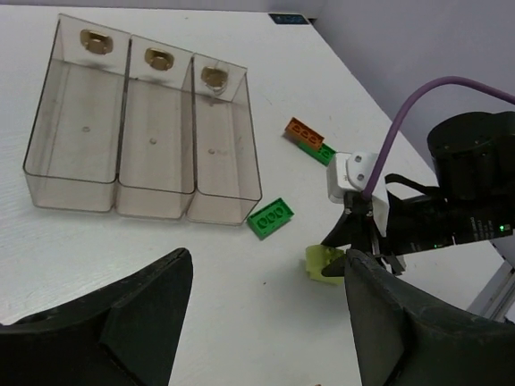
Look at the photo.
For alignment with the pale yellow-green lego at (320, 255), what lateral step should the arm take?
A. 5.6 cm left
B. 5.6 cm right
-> B.
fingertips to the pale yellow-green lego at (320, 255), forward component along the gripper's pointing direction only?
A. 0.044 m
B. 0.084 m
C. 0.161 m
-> C.
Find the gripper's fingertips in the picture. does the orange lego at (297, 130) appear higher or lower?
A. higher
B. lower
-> A.
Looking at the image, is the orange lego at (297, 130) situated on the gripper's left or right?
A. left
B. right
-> B.
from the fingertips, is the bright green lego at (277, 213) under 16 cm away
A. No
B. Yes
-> A.
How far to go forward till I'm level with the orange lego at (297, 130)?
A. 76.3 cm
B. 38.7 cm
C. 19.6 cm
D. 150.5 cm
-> B.
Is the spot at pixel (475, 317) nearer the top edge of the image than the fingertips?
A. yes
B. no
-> B.
